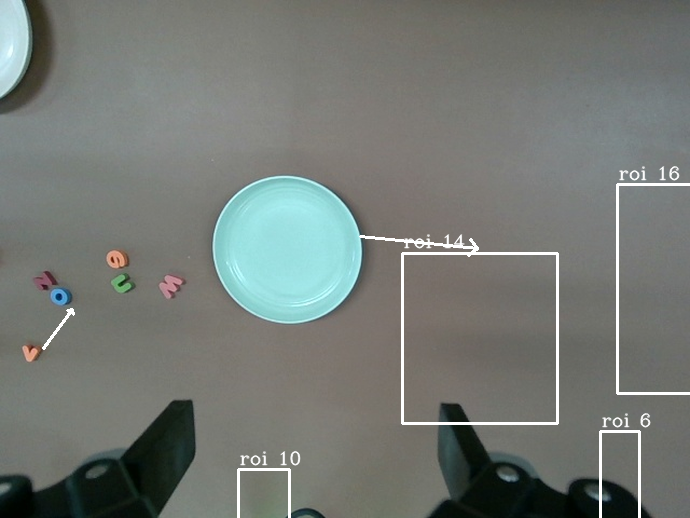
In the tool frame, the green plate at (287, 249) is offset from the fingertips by 6.8 centimetres left, 2.7 centimetres up and 41.5 centimetres forward.
